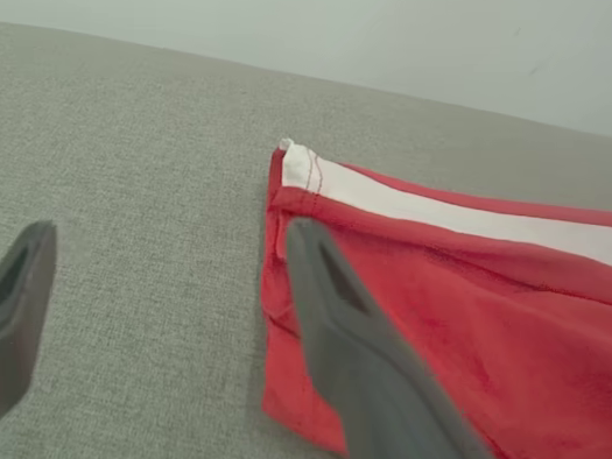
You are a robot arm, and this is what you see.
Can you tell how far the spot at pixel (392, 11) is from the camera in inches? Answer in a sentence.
In this image, the depth of the spot at pixel (392, 11) is roughly 24.9 inches.
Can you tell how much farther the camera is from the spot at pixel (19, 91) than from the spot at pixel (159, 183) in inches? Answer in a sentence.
Along the optical axis, the spot at pixel (19, 91) lies beyond the spot at pixel (159, 183) by 2.0 inches.
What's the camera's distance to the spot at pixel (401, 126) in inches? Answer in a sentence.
The spot at pixel (401, 126) has a depth from the camera of 16.6 inches.
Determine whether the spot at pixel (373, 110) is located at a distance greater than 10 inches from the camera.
yep
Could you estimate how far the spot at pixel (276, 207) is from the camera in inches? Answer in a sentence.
Seen from the camera, the spot at pixel (276, 207) lies at a depth of 10.9 inches.
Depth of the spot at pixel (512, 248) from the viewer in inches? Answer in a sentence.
The depth at the spot at pixel (512, 248) is 10.9 inches.
